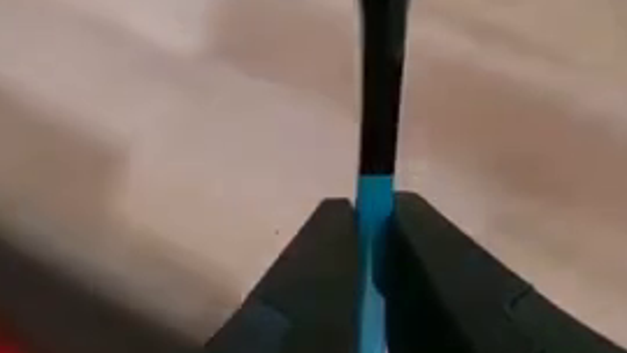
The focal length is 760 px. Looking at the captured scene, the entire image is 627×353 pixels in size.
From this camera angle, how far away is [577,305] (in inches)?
9.28

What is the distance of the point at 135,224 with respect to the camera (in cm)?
28.5

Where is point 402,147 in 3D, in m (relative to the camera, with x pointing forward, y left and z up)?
(0.245, -0.029, 0.010)

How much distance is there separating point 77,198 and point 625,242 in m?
0.194

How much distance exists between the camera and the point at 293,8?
24.9 cm

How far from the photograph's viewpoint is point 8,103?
0.296 meters

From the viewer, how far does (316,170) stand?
25.7cm

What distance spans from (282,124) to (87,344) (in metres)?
0.119

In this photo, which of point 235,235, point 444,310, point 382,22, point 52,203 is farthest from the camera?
point 52,203

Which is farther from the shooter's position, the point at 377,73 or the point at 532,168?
the point at 532,168

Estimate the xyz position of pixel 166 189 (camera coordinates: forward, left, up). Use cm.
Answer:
(27.8, 5.4, -0.4)

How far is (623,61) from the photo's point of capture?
0.218 m

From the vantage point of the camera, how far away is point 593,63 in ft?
0.725

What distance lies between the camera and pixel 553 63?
8.85 inches

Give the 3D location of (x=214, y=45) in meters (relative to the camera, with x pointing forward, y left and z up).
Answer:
(0.261, 0.035, 0.046)

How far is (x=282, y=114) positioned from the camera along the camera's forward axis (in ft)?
0.845

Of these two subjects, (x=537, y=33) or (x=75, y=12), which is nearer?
(x=537, y=33)

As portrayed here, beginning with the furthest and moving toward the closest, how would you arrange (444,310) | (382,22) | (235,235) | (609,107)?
(235,235), (609,107), (382,22), (444,310)

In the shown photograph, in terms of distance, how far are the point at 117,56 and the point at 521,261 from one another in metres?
0.158

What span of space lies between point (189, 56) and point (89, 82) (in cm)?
4.4

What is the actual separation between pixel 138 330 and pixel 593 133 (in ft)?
0.576

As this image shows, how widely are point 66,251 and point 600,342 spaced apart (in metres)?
0.262

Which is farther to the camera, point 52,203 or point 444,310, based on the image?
point 52,203
